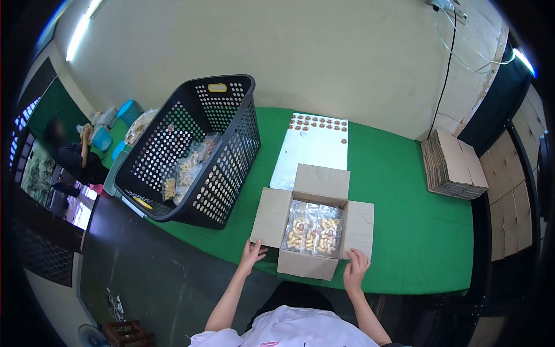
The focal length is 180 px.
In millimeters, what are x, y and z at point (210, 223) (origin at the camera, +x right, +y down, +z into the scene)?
(-235, 160, 548)

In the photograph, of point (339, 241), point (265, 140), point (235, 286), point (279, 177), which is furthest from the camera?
point (265, 140)

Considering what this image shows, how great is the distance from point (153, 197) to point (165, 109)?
0.387 m

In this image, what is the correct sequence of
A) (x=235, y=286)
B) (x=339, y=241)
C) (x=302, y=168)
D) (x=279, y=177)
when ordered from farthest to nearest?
(x=279, y=177), (x=302, y=168), (x=339, y=241), (x=235, y=286)

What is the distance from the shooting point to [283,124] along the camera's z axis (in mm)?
894

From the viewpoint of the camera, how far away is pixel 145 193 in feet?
1.892

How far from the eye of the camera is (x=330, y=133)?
846 mm

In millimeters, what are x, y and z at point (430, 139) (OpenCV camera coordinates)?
(852, -205, 718)

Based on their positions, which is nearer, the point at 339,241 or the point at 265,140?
the point at 339,241

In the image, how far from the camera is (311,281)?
0.536 m

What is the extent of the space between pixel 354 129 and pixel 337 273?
0.704 meters

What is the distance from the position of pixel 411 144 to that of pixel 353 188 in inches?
20.15

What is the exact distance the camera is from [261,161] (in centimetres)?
80.2

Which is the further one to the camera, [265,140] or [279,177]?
[265,140]

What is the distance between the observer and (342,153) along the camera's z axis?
2.578 feet

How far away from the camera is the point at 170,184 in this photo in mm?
711

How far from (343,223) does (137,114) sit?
6.292 ft

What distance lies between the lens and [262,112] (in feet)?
3.085

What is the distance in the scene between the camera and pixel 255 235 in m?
0.559

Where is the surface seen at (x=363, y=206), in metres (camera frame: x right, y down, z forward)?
(0.282, 0.103, 0.550)

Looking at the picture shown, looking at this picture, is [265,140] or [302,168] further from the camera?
[265,140]

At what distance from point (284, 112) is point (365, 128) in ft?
1.489

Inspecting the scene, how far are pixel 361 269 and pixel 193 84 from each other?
947 millimetres
